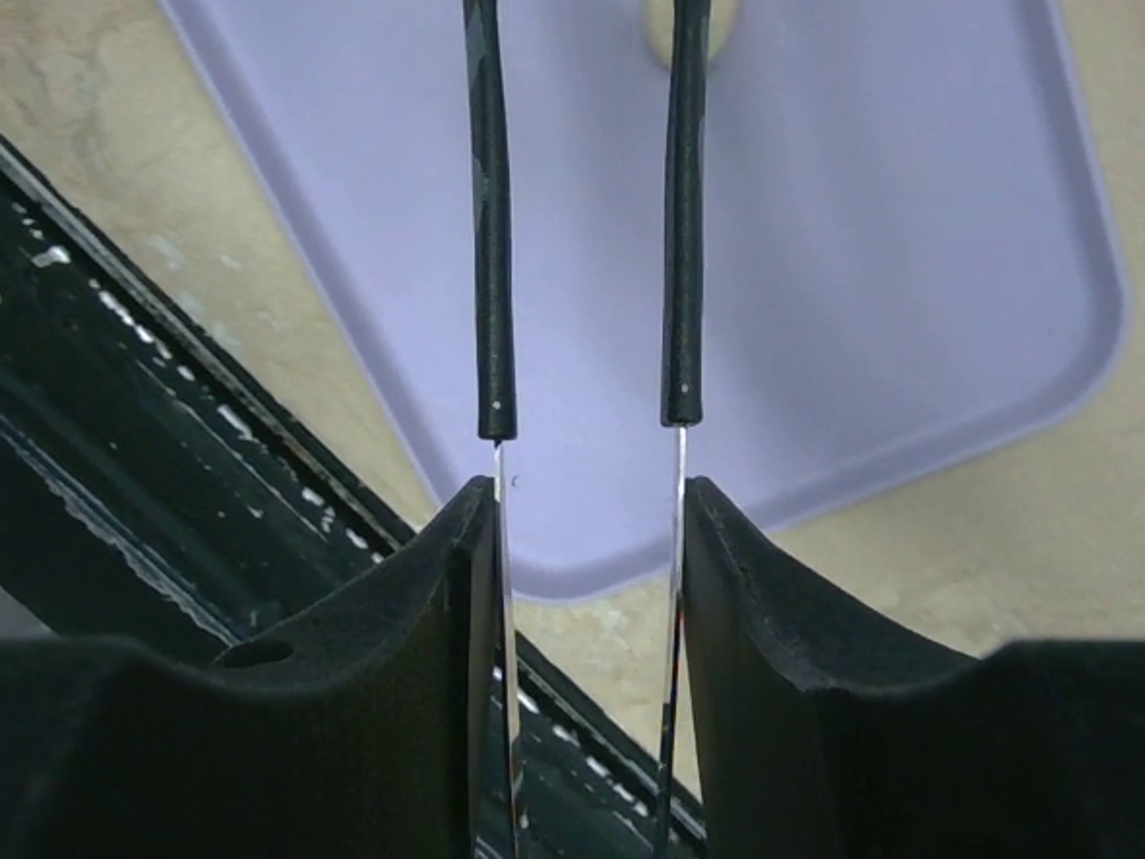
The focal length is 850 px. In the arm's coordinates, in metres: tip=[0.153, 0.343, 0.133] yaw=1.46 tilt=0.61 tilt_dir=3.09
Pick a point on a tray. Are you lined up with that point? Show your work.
Tray: at (919, 287)
Where the gripper would land if it went straight down: (611, 347)
Error right in the image ≈ 0.094 m
Error up in the image ≈ 0.020 m
Image right, in the arm's axes = (cos(yaw), sin(yaw)) = (cos(1.46), sin(1.46)) = (0.111, 0.994)
Image up, in the arm's axes = (-sin(yaw), cos(yaw)) = (-0.994, 0.111)
Move = error right × image right + error up × image up = 0.094 × (0.111, 0.994) + 0.020 × (-0.994, 0.111) = (-0.009, 0.096) m
Target = tip + move = (0.153, 0.343) + (-0.009, 0.096) = (0.144, 0.439) m
Length of the move = √((-0.009)² + 0.096²) = 0.096 m
Lined up (within 0.02 m)? 0.096 ≥ 0.02, so no
